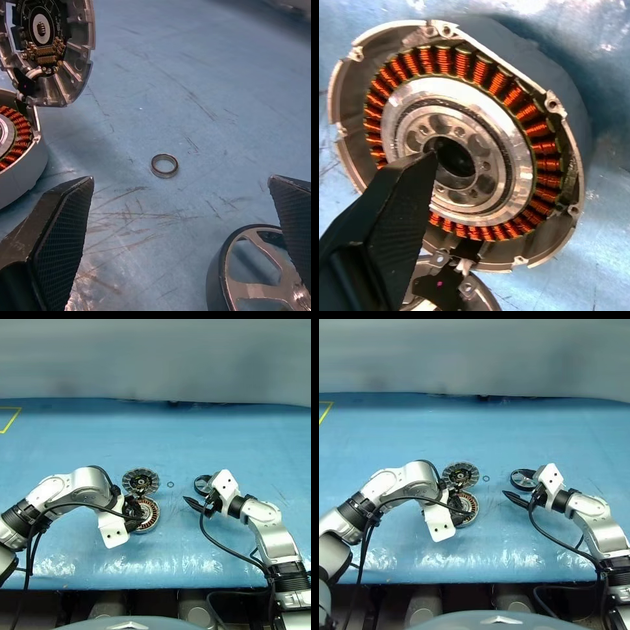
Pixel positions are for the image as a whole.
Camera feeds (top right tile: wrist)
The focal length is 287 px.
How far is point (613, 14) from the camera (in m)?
0.089
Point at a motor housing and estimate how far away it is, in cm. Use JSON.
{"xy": [457, 144], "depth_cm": 10.1}
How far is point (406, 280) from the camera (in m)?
0.075
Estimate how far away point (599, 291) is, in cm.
14.9
